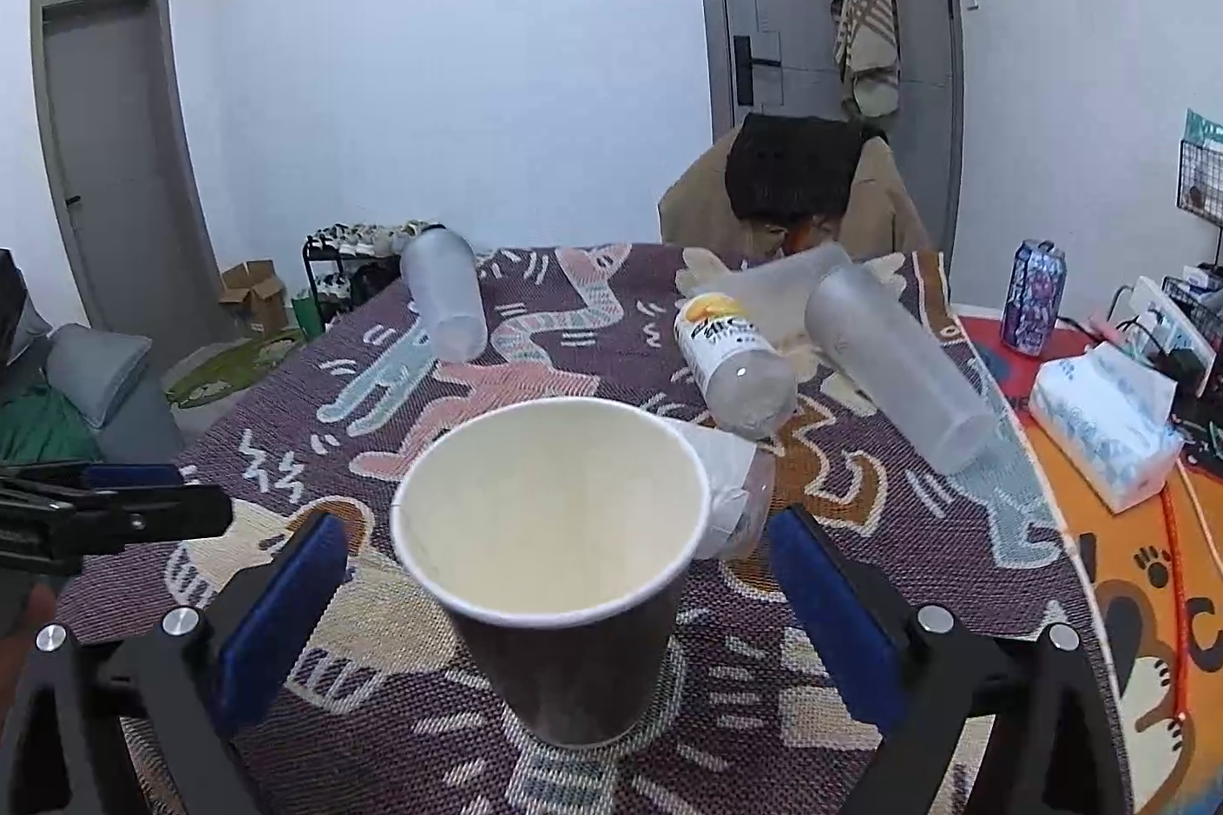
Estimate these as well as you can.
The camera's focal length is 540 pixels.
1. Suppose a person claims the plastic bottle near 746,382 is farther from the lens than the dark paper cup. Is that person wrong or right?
right
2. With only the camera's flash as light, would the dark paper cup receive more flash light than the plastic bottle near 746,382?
yes
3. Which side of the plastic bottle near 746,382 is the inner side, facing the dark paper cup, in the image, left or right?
left
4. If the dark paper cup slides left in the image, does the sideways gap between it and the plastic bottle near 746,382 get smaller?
no
